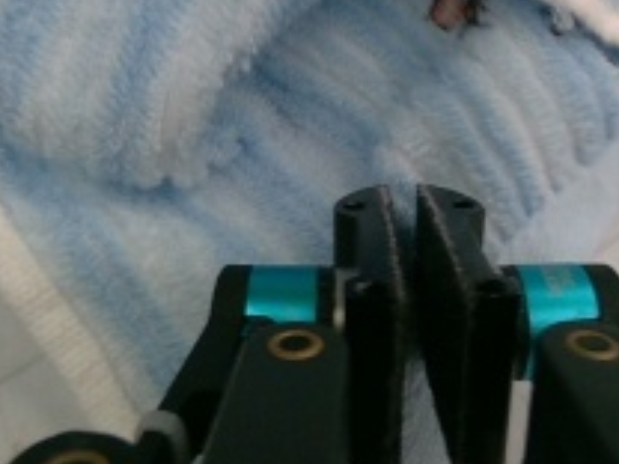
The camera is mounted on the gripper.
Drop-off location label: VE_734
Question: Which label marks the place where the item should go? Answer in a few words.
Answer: VE_734

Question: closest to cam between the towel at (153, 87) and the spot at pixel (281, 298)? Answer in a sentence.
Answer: Pretty sure it's the spot at pixel (281, 298).

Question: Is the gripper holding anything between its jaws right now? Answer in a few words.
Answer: Nothing that can be seen

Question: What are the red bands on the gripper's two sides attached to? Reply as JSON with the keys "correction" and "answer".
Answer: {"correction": "The bands are teal, not red", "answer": "They are on the black parts of the gripper"}

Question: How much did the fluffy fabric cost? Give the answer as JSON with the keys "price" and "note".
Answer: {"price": null, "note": "The photo can't show what it cost"}

